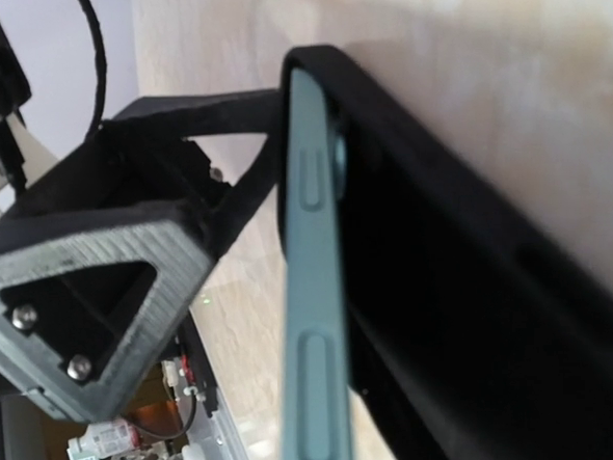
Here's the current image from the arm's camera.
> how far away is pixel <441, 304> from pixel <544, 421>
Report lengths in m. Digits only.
0.028
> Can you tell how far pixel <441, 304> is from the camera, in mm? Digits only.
94
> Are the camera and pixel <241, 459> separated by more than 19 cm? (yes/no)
yes
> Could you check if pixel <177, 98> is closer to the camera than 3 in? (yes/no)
no
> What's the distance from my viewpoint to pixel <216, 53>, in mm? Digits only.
237
